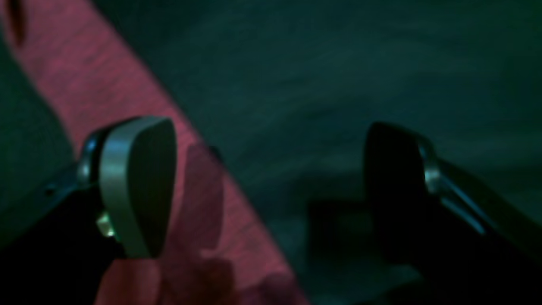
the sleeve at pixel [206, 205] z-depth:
14.6 centimeters
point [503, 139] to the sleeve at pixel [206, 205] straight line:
13.0 centimeters
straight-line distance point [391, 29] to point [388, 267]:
10.2 centimeters
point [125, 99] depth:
15.3 centimeters
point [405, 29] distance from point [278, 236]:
10.5 centimeters
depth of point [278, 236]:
14.2 centimeters
